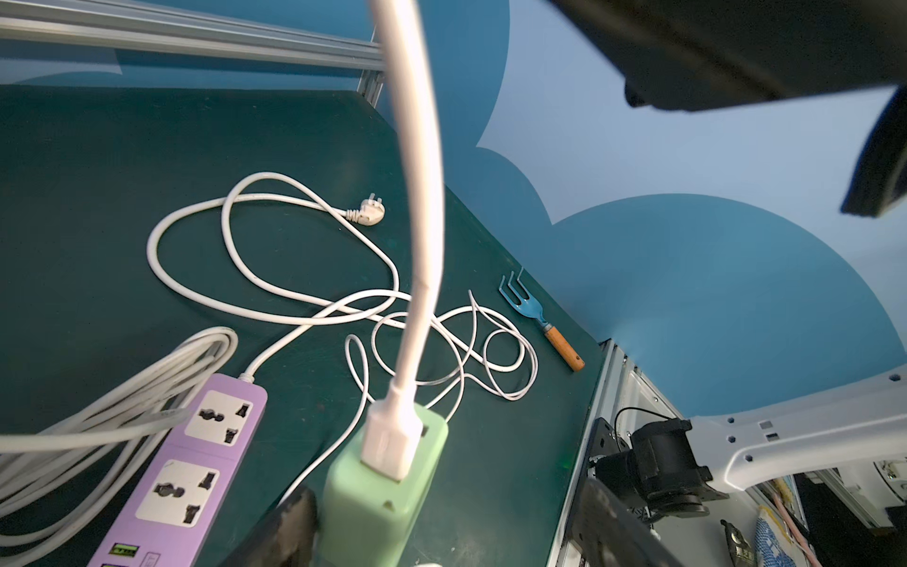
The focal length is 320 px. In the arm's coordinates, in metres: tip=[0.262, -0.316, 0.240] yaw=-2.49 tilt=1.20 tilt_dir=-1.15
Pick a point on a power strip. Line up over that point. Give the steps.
Power strip: at (196, 470)
Going straight down, the gripper lands at: (304, 544)
Error right in the image: about -0.085 m
Error up in the image: about 0.035 m
Image right, in the arm's axes = (cos(yaw), sin(yaw)) = (cos(-2.49), sin(-2.49)) = (-0.795, -0.606)
Image up, in the arm's axes = (-sin(yaw), cos(yaw)) = (0.606, -0.795)
Move = error right * image right + error up * image up = -0.085 * (-0.795, -0.606) + 0.035 * (0.606, -0.795) = (0.089, 0.024) m
Goal = tip + move = (0.262, -0.316) + (0.089, 0.024) = (0.351, -0.292) m
Length of the move = sqrt(0.089^2 + 0.024^2) = 0.092 m
Lined up before the move (within 0.02 m)? 0.092 >= 0.02, so no
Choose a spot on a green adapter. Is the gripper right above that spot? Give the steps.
Green adapter: at (372, 495)
Going straight down, the gripper lands at: (304, 544)
Error right in the image: about -0.026 m (as if seen from straight overhead; perspective puts the point's pixel right of the landing spot)
Error up in the image: about -0.006 m (as if seen from straight overhead; perspective puts the point's pixel above the landing spot)
Image right, in the arm's axes = (cos(yaw), sin(yaw)) = (cos(-2.49), sin(-2.49)) = (-0.795, -0.606)
Image up, in the arm's axes = (-sin(yaw), cos(yaw)) = (0.606, -0.795)
Move = error right * image right + error up * image up = -0.026 * (-0.795, -0.606) + (-0.006) * (0.606, -0.795) = (0.017, 0.021) m
Goal = tip + move = (0.262, -0.316) + (0.017, 0.021) = (0.279, -0.295) m
Length of the move = sqrt(0.017^2 + 0.021^2) = 0.027 m
Lined up (within 0.02 m)? 0.027 >= 0.02, so no
